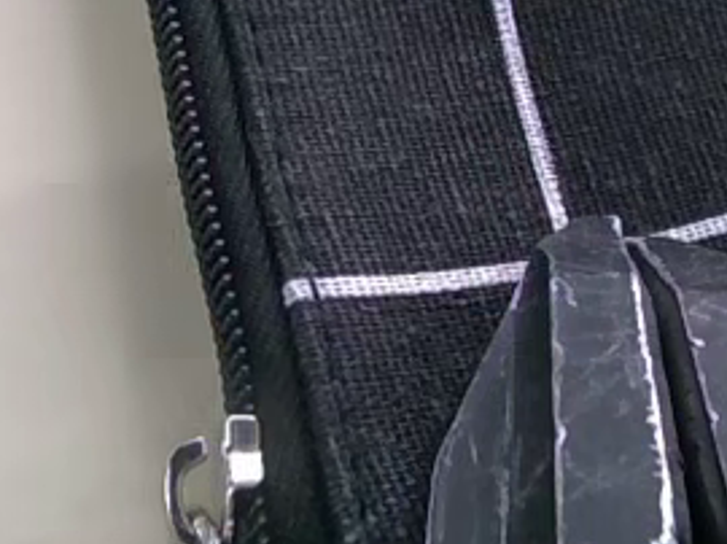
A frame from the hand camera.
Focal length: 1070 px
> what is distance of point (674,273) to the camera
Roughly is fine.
83 mm
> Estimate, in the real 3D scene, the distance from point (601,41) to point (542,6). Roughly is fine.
7 mm
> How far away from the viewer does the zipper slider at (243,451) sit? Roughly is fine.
98 mm
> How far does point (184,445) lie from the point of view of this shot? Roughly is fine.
108 mm
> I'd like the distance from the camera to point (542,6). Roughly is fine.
110 mm
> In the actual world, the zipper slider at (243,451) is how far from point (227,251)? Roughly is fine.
18 mm
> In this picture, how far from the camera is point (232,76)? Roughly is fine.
105 mm
